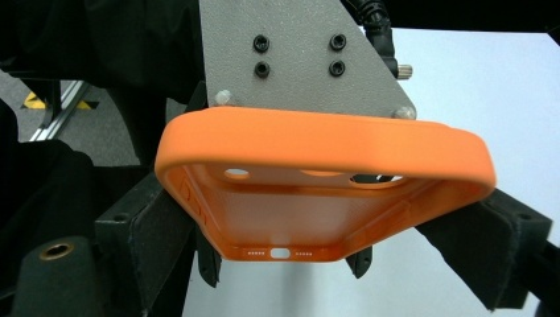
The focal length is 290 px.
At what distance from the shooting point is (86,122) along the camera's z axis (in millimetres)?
1267

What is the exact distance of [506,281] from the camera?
0.214 feet

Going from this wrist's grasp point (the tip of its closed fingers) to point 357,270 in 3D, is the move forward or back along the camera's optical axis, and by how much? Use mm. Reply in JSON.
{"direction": "forward", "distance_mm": 47}

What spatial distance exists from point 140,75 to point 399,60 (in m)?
0.349

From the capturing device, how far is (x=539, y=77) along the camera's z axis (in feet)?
1.325

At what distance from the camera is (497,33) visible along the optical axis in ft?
1.548

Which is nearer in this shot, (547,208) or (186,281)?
(186,281)

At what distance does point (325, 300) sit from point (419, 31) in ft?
1.455

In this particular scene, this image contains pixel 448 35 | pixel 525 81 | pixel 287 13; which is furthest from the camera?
pixel 448 35

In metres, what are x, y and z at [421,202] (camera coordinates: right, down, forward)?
(0.039, 0.012, 0.079)

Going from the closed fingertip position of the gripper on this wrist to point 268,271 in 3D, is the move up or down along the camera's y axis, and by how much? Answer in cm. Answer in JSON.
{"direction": "down", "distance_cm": 8.7}

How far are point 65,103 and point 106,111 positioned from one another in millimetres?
176

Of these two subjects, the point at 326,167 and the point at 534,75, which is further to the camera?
the point at 534,75

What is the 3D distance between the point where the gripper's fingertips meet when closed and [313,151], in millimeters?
61

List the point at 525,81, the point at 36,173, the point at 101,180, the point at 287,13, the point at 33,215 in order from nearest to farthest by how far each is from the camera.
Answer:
the point at 287,13 < the point at 33,215 < the point at 36,173 < the point at 101,180 < the point at 525,81

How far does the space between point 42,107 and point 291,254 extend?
158.3cm

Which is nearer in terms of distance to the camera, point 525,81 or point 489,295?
point 489,295

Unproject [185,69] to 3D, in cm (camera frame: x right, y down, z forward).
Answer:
(-8.9, -8.4, 27.2)

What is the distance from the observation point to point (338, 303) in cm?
22.3

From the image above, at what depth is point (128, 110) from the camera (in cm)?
45.2

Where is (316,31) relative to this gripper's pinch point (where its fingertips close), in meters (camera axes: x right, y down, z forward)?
(0.001, -0.041, -0.034)

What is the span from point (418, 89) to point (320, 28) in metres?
0.354

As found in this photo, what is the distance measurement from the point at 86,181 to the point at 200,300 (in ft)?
0.600

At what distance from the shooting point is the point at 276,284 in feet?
0.755

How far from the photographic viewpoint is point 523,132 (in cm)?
33.8

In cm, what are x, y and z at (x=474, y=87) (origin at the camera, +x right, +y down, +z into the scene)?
(26.5, -9.5, 38.6)

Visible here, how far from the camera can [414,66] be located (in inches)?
16.20
